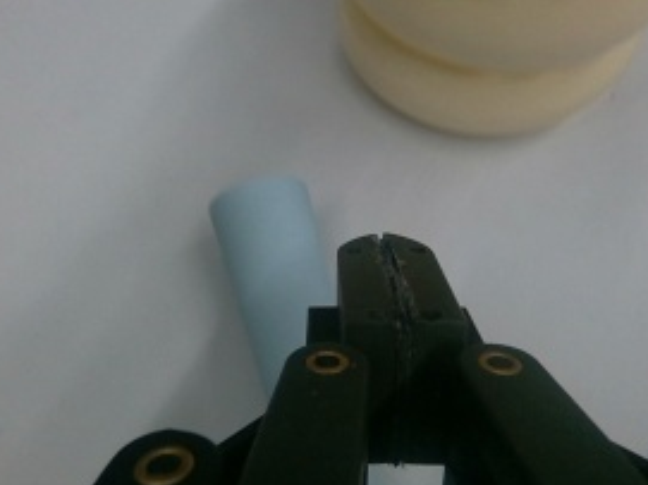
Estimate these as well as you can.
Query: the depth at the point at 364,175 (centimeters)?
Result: ~17.9 cm
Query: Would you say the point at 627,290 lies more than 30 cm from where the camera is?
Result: no
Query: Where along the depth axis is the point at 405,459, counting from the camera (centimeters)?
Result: ~8.3 cm
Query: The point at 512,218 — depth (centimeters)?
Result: ~17.0 cm
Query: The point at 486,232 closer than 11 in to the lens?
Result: yes
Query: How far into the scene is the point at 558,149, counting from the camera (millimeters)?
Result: ~177 mm
